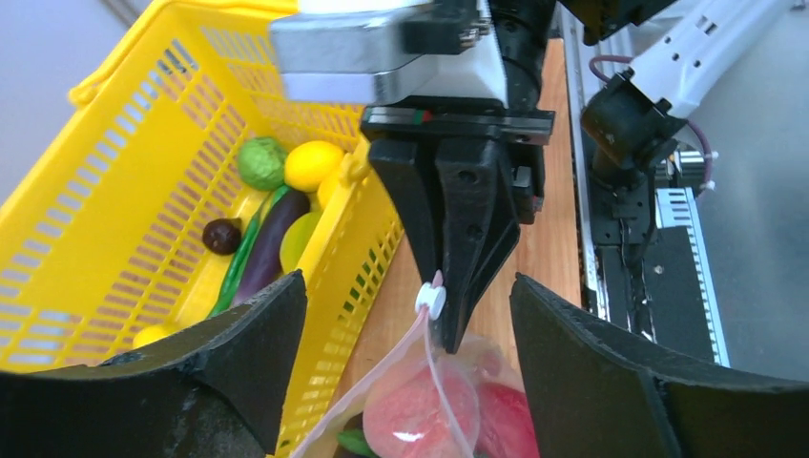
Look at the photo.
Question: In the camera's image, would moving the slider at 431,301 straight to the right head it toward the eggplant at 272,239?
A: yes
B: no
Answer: B

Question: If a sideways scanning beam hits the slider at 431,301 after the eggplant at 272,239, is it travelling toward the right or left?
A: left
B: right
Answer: B

